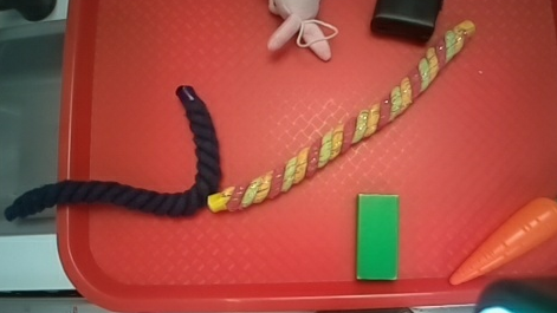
3D distance between the green block near (x=379, y=236) and the red tray near (x=92, y=53)	11 inches
3D distance between the carrot near (x=520, y=234) and the black box near (x=408, y=7)	7 inches
camera-to-red tray near (x=92, y=53) distance	12 inches
required jaw opening for the green block near (x=379, y=236)	1 inch
